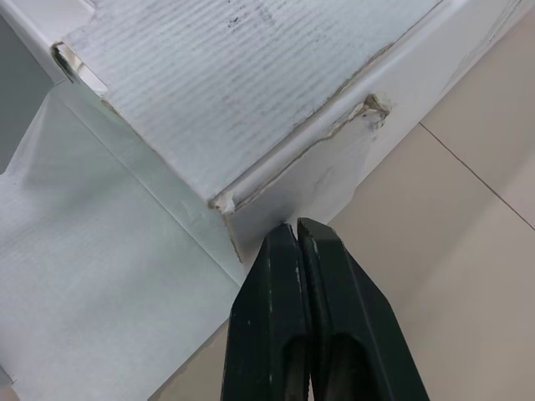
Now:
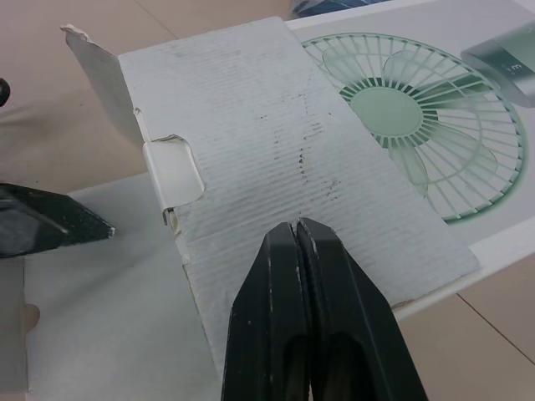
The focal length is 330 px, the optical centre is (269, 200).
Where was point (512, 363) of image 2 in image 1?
[514, 222]
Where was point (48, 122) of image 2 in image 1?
out of view
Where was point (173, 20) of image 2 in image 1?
out of view
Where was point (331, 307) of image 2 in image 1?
on the gripper
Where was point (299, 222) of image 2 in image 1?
on the gripper
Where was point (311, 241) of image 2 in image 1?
on the gripper
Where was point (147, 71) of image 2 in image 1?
out of view
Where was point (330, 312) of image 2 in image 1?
on the gripper
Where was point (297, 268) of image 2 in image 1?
on the gripper
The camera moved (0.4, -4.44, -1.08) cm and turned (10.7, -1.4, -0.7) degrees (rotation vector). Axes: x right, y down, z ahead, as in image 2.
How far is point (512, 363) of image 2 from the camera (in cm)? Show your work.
Same point in image 1: (514, 222)
Lens distortion: small
Corrected for the turn = (514, 222) rotated by (-10.7, 1.4, 0.7) degrees = (534, 290)
Shift in y = 290 − 363 = -73 px
Pixels from centre = 290 − 200 = 90 px
Depth = (focal length × move down − pixels from centre × move ahead) ÷ shift = (330 × (-4.44) − 90 × (-1.08)) ÷ (-73) = (-1465.2 − (-97.2)) ÷ (-73) = -1368 ÷ (-73) = 18.7 cm
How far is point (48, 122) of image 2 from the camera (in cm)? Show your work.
Same point in image 1: out of view, so can't triangulate
Depth by eye ≈ 25.0 cm
